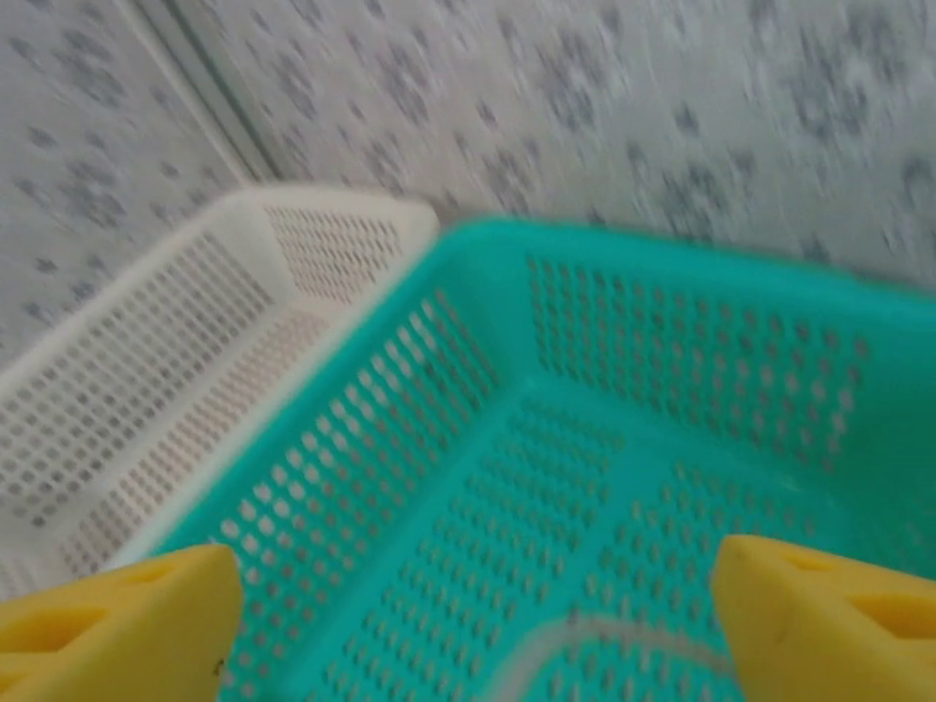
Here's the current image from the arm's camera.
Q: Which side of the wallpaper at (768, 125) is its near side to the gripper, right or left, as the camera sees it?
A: left
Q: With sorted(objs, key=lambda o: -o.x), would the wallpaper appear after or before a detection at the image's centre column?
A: before
